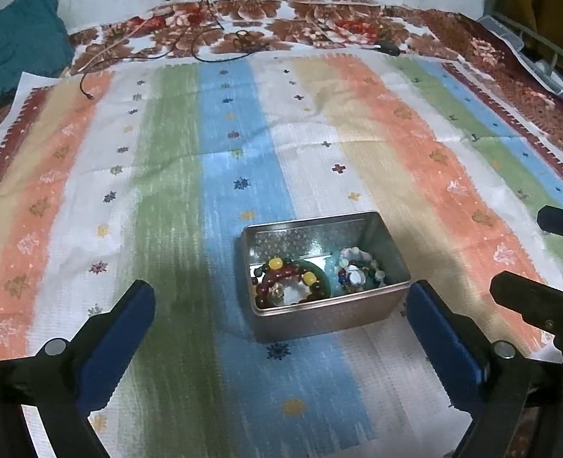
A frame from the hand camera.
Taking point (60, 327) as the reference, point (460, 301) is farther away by 4.5 centimetres.
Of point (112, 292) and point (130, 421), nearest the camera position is point (130, 421).
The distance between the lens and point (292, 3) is 83.5 centimetres.
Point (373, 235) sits 32.2 centimetres from the camera.
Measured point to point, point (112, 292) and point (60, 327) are 7.6 centimetres apart.
